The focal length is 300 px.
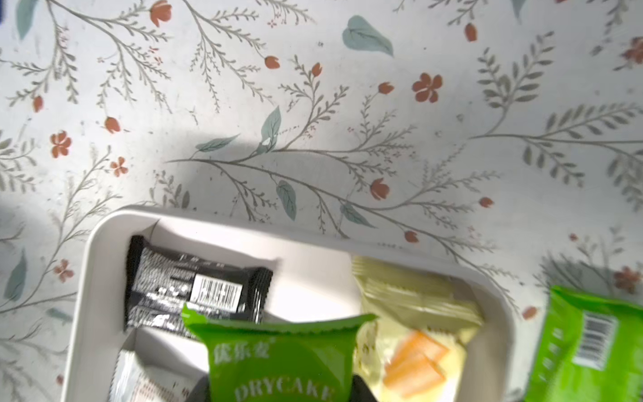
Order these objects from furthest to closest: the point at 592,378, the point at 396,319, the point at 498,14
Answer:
the point at 498,14
the point at 592,378
the point at 396,319

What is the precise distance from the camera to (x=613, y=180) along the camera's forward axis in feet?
0.615

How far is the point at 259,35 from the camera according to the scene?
19.3 centimetres

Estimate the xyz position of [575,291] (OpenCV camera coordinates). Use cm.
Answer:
(12.9, 4.4, 17.2)

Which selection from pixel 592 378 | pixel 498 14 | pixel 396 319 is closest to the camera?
pixel 396 319

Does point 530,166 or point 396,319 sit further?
point 530,166

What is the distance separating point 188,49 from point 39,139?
120mm

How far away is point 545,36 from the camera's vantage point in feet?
0.631

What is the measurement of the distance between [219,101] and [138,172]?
69mm

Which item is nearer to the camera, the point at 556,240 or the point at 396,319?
the point at 396,319

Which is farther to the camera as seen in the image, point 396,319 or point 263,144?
point 263,144

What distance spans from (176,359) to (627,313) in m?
0.245

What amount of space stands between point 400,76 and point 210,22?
0.407ft

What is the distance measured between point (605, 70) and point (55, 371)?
0.377m

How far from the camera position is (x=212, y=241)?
0.182 metres

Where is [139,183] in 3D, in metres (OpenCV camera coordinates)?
(-0.120, -0.011, 0.187)

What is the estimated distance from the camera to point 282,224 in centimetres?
18.4

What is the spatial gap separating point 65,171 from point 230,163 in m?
0.116

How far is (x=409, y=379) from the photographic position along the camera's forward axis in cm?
14.3

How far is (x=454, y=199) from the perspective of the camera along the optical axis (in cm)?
18.6

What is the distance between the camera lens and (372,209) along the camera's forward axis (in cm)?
18.6

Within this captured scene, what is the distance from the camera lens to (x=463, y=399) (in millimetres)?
144

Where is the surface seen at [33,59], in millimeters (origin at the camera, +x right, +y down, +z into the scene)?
(-201, -92, 192)
